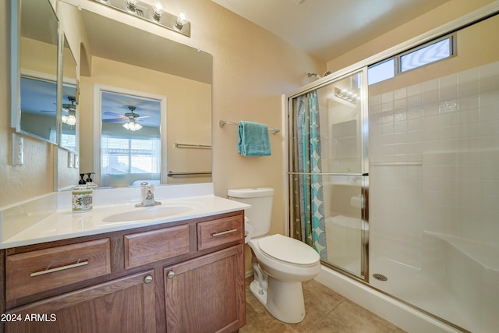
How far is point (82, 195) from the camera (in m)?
0.940
